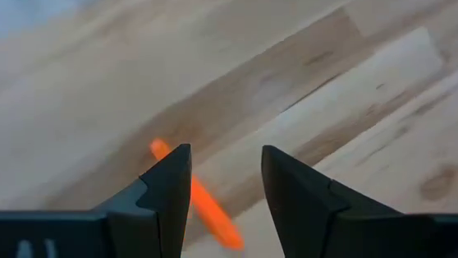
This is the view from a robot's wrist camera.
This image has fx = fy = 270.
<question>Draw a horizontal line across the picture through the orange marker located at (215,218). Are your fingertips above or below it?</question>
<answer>above</answer>
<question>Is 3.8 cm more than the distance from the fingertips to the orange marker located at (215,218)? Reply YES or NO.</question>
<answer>NO</answer>
